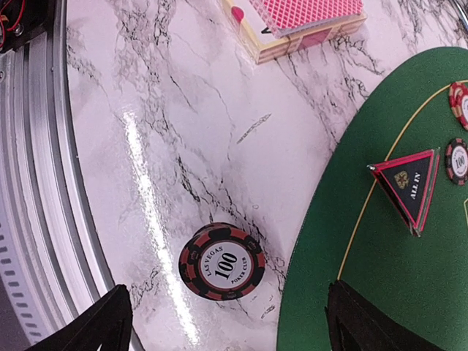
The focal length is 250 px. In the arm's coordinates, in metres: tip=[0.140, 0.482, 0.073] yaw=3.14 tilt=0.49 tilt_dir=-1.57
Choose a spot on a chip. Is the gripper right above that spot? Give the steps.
Chip: at (221, 261)
Spot straight below the gripper: (230, 280)
Gap right in the image ≈ -0.004 m
Gap up in the image ≈ 0.010 m
Image right, in the arm's axes = (cos(yaw), sin(yaw)) = (cos(3.14), sin(3.14)) = (-1.000, 0.002)
Image up, in the arm's axes = (-sin(yaw), cos(yaw)) = (-0.002, -1.000)
Move = gap right × image right + gap up × image up = -0.004 × (-1.000, 0.002) + 0.010 × (-0.002, -1.000) = (0.004, -0.010) m
New position = tip + move = (0.140, 0.482) + (0.004, -0.010) = (0.144, 0.472) m
Distance to move = √(0.004² + (-0.010)²) = 0.011 m
Lined up (within 0.02 m)? 0.011 < 0.02, so yes
